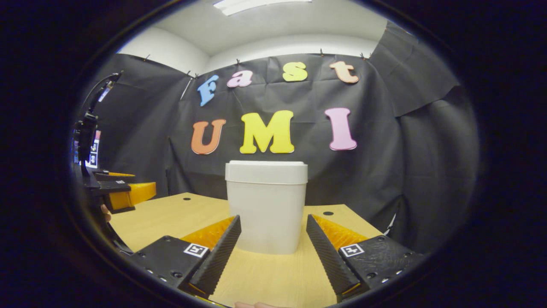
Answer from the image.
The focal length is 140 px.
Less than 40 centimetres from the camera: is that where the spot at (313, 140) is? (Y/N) N
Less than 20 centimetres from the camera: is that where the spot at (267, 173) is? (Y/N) N
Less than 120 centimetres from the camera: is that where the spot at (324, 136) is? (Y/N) Y
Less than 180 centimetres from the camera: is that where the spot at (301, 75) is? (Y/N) Y
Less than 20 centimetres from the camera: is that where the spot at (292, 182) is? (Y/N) N
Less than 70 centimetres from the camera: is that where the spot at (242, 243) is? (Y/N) Y
